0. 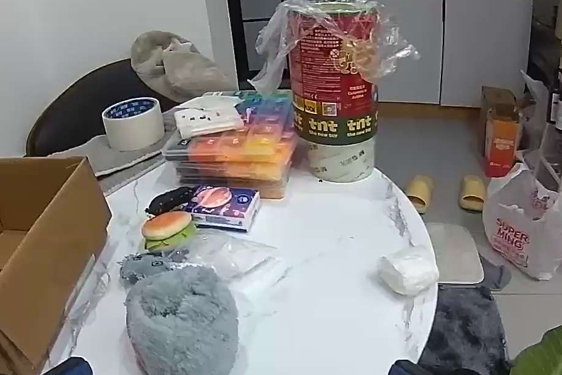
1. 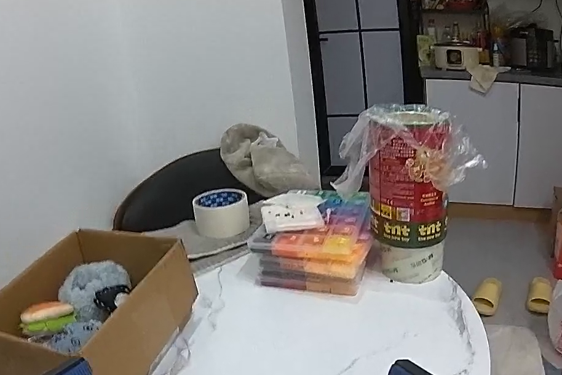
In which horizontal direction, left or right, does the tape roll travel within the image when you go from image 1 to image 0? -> left
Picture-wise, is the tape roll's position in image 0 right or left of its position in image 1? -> left
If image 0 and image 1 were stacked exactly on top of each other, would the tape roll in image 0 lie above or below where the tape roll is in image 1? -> above
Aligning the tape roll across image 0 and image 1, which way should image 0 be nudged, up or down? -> down
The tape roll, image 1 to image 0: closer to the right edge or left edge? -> left edge
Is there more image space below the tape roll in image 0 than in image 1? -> yes
